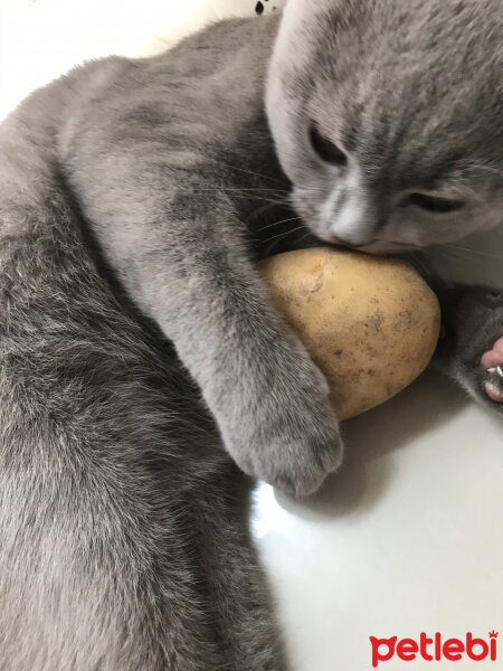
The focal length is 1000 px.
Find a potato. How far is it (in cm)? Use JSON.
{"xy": [357, 320], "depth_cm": 37.1}
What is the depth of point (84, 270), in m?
0.416
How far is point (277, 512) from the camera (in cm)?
39.8
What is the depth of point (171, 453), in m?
0.406
